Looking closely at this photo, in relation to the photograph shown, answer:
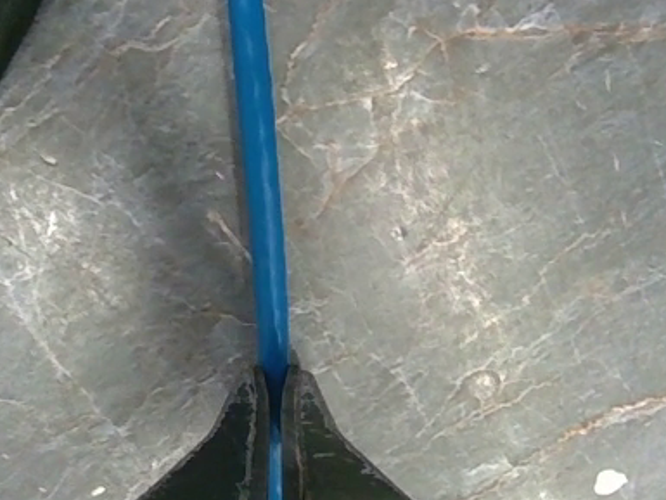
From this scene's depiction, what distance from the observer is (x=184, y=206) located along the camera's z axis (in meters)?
0.139

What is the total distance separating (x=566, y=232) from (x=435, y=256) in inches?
1.06

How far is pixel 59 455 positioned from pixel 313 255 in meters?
0.066

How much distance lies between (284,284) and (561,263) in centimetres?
5.7

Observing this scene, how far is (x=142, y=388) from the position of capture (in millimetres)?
147

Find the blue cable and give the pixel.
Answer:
(249, 102)

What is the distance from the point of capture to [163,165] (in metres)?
0.136

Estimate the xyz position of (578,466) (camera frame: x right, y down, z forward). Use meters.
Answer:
(0.054, 0.048, 0.167)

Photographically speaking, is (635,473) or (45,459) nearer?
(45,459)

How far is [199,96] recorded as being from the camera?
13.4cm

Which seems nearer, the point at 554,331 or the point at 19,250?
the point at 19,250

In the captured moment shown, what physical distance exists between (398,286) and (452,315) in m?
0.013

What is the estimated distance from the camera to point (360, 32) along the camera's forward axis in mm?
136

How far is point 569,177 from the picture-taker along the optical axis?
149 millimetres

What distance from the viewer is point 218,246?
142 mm

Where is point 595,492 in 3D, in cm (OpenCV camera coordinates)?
(5.9, 5.5, 17.0)

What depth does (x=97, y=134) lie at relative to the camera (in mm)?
133
